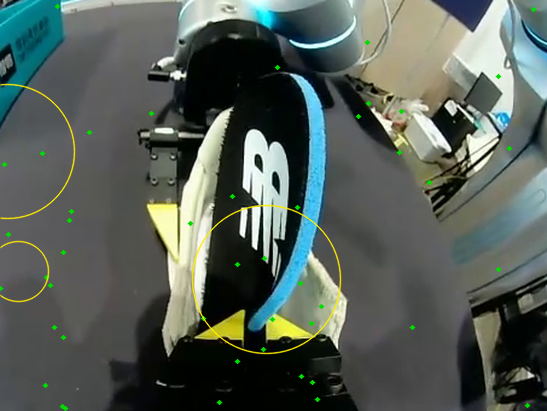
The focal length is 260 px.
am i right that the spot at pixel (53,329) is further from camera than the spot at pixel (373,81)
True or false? False
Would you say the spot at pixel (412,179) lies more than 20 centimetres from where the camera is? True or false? True
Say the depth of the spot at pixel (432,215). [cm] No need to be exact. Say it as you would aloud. Thirty-four centimetres
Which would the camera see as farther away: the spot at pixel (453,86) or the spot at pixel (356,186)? The spot at pixel (453,86)
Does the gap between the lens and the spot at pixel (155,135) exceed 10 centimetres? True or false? True
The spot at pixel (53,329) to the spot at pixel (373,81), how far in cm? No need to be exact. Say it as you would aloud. Two hundred eighty-four centimetres
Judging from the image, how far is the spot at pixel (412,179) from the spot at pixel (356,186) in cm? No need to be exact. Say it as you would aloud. Thirteen centimetres
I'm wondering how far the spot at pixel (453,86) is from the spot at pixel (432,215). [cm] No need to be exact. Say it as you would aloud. Two hundred eighty-one centimetres
